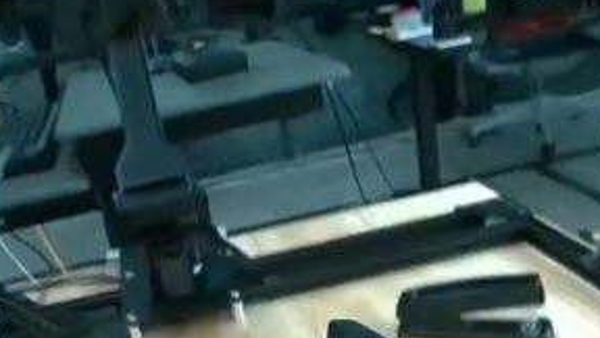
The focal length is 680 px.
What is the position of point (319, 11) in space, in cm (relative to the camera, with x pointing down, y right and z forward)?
(-79.6, 7.9, 360.3)

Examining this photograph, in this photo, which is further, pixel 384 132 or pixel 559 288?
pixel 384 132

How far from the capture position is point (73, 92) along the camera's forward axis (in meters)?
1.208

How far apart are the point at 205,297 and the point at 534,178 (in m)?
2.735

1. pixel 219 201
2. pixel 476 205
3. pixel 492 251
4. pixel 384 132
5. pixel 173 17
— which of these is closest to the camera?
pixel 173 17

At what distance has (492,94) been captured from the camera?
3929mm

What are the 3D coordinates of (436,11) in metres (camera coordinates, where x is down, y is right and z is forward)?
(-0.547, 0.459, 2.560)

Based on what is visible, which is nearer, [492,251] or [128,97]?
[128,97]

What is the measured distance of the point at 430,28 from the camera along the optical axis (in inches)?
99.83

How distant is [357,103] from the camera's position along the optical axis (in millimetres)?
3832

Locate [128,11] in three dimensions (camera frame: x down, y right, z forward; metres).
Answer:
(-0.083, -0.091, 0.354)

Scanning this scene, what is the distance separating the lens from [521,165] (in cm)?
333.3

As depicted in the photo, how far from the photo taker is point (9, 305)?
2.054ft

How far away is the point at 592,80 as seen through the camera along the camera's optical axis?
12.542 ft

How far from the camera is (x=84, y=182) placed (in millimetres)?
994

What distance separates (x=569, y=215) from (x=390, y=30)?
973mm

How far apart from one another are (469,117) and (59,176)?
3.187 metres

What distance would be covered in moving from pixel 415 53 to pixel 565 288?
1.913 meters

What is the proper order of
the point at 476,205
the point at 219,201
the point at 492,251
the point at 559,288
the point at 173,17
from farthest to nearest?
1. the point at 219,201
2. the point at 476,205
3. the point at 492,251
4. the point at 559,288
5. the point at 173,17

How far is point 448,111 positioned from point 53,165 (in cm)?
310.3

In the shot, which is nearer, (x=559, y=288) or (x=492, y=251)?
(x=559, y=288)

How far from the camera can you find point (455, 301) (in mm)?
575

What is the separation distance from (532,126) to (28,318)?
3490 mm
